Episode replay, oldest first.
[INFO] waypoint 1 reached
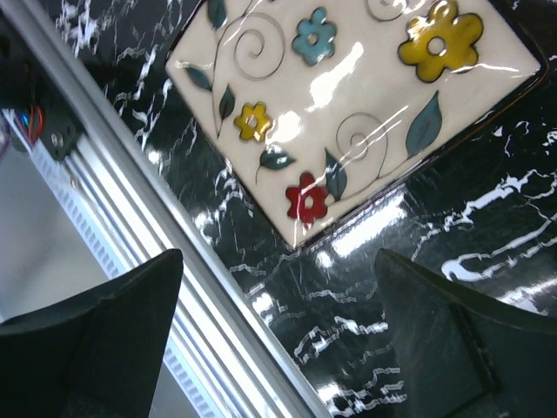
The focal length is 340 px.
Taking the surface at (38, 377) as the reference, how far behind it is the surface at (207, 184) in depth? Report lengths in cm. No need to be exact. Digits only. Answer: 28
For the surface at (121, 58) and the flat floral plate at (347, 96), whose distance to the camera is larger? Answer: surface at (121, 58)
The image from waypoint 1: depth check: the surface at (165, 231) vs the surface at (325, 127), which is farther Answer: surface at (165, 231)
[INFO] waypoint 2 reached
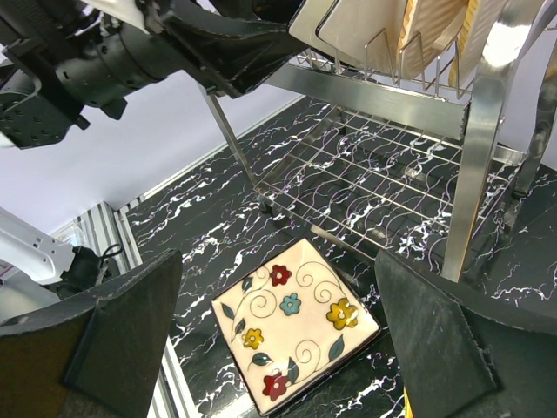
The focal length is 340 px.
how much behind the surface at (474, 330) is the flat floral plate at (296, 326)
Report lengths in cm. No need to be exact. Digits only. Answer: 46
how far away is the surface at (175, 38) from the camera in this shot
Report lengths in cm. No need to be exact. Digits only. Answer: 24
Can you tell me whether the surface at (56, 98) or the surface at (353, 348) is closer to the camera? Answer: surface at (56, 98)
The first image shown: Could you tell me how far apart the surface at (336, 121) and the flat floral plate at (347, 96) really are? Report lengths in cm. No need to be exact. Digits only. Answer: 2
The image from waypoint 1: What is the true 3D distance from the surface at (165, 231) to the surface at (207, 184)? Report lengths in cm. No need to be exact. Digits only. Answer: 9
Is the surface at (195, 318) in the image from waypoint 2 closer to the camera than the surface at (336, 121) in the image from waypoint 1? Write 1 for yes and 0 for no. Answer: 0
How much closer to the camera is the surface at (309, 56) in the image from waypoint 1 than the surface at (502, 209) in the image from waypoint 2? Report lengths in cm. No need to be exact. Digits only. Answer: 31
